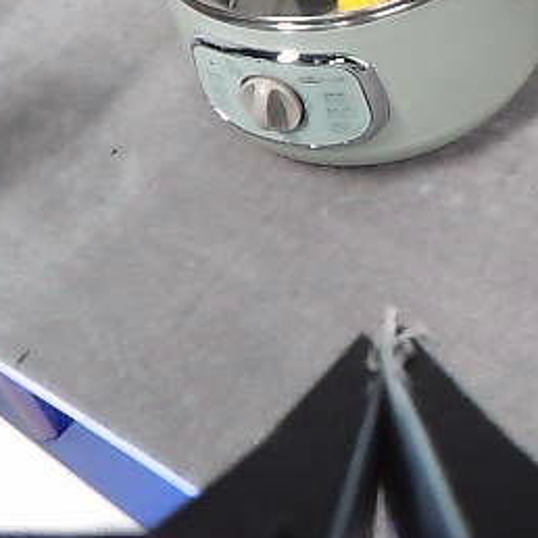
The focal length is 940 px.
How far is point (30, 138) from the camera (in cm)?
66.9
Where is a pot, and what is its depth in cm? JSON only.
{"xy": [328, 82], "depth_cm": 50.8}
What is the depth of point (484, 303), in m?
0.524
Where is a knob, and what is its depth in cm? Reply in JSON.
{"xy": [274, 105], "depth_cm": 52.1}
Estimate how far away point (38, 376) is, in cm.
54.4
